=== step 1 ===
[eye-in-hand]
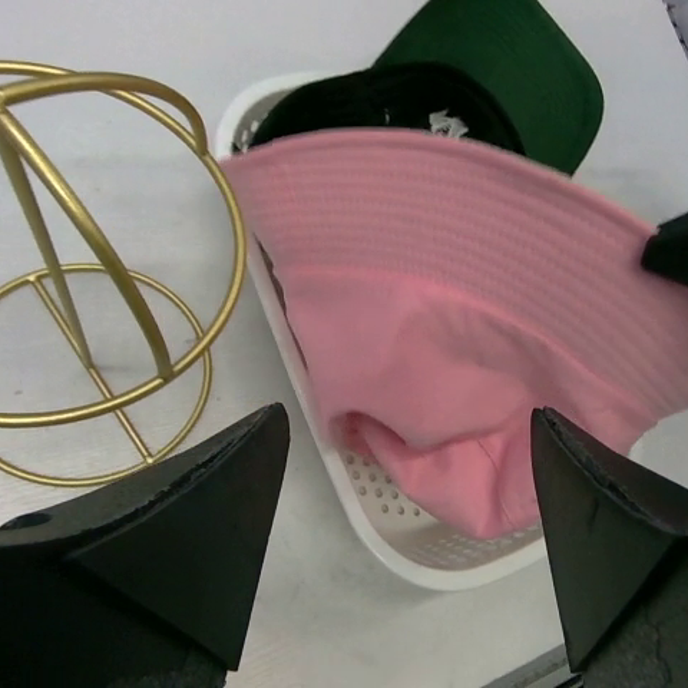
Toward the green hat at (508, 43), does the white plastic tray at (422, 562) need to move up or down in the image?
Up
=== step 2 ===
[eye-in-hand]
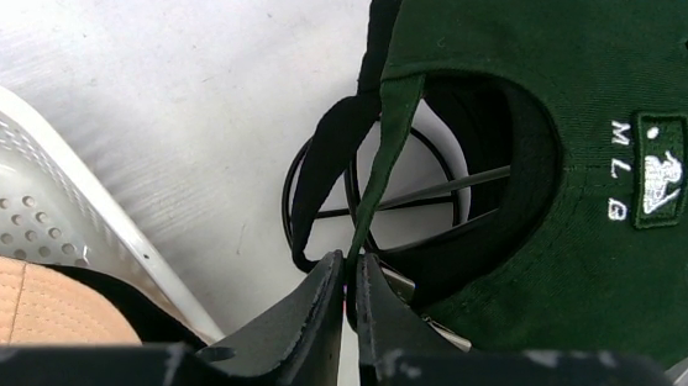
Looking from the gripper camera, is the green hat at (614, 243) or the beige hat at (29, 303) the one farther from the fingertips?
The beige hat
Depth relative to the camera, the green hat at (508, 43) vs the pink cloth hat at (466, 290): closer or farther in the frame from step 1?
Farther
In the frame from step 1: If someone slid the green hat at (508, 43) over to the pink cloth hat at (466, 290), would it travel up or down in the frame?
Down
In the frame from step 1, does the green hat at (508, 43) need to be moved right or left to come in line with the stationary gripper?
Left
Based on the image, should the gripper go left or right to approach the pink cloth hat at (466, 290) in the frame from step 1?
Right
